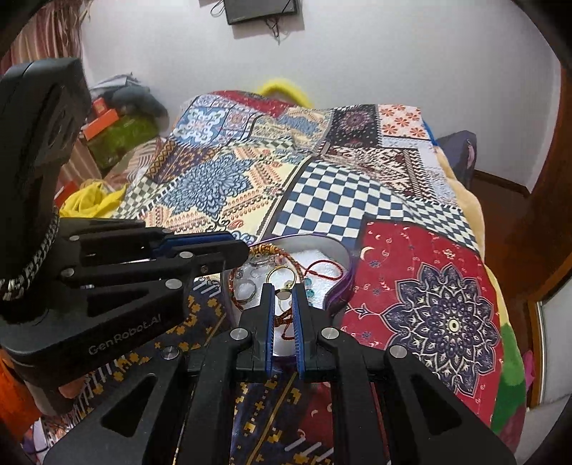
<question>What depth does the camera see pixel [120, 105] at (meters)? Digits only.</question>
<answer>1.028</answer>
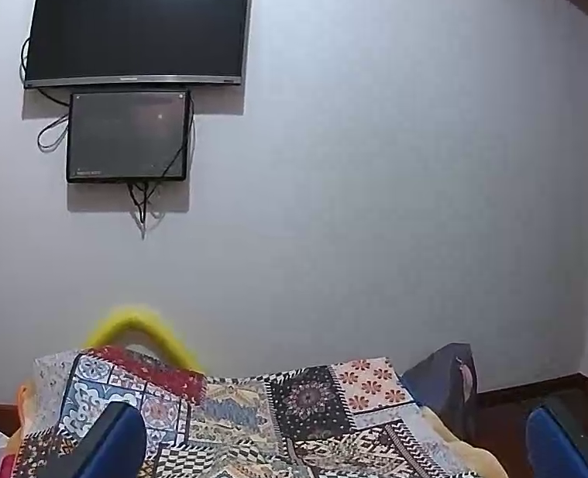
<question>What depth does the camera see pixel [267, 115] at (meters)? Digits only.</question>
<answer>1.573</answer>
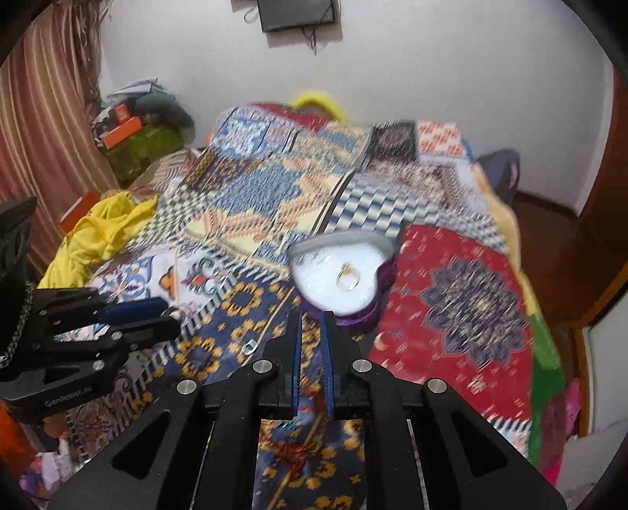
<question>What depth does the camera see pixel [296, 184] at (meters)? Digits only.</question>
<answer>0.332</answer>
